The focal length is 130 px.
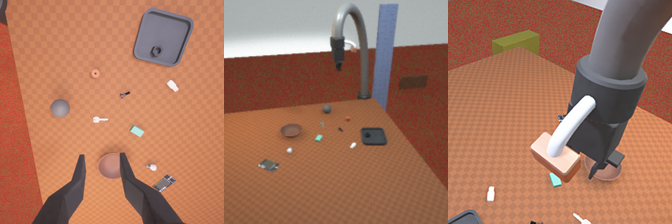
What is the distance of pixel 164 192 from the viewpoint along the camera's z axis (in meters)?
0.566

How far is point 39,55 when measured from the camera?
34.6cm

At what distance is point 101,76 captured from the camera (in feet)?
1.260

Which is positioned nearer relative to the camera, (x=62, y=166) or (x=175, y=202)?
(x=62, y=166)

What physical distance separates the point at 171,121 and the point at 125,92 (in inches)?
7.52

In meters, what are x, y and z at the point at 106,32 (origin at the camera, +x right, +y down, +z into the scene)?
(-0.016, -0.218, 0.349)

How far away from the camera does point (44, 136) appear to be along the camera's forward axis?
42.8 cm

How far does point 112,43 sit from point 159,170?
492 mm

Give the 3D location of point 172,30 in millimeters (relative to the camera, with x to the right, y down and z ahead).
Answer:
(161, -221, 364)

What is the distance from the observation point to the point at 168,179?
0.543m

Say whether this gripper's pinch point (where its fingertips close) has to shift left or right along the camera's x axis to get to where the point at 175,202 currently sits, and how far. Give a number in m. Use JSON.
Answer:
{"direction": "right", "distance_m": 0.284}

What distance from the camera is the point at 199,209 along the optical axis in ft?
2.028

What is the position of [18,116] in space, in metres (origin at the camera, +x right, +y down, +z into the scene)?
(-0.998, 0.051, 1.246)

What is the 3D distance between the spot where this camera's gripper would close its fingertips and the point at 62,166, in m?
0.450

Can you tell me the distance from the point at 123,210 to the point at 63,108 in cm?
54.4

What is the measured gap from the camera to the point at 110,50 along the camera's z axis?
1.195ft

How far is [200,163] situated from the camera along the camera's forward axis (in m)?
0.531

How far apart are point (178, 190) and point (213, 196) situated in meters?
0.159

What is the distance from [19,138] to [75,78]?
1.387 m

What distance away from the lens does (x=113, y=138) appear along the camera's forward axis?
45.8 cm

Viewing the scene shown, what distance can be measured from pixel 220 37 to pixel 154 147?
15.00 inches
